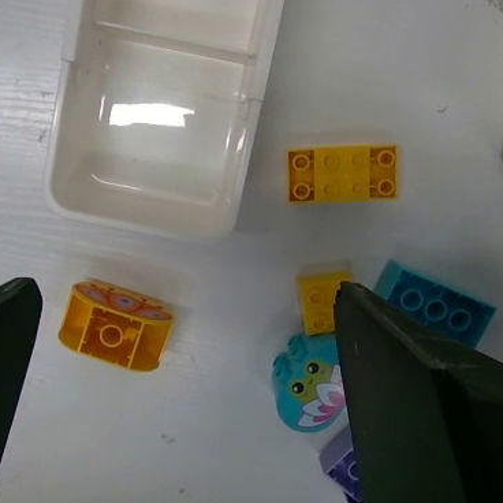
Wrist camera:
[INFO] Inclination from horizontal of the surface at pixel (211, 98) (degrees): 1 degree
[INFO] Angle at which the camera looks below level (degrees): 77 degrees
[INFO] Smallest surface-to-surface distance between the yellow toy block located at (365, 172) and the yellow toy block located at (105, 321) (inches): 4 inches
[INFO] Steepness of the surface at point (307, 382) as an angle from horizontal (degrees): 2 degrees
